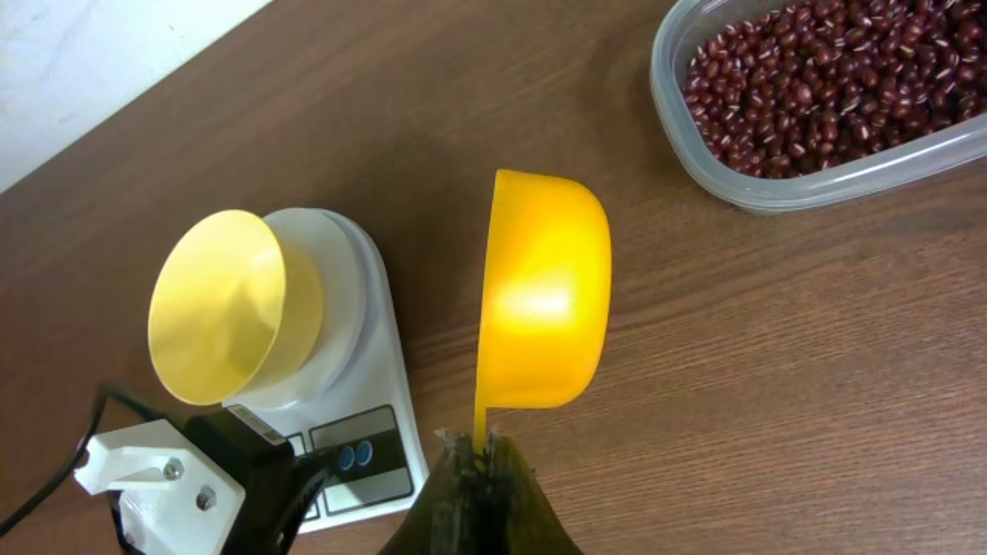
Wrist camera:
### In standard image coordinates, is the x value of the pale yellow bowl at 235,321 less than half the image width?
yes

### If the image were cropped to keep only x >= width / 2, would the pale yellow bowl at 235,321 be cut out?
yes

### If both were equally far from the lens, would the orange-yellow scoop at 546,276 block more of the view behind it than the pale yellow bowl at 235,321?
no

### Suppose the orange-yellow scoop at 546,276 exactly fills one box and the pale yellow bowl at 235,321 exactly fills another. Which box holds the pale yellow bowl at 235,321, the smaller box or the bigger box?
the bigger box

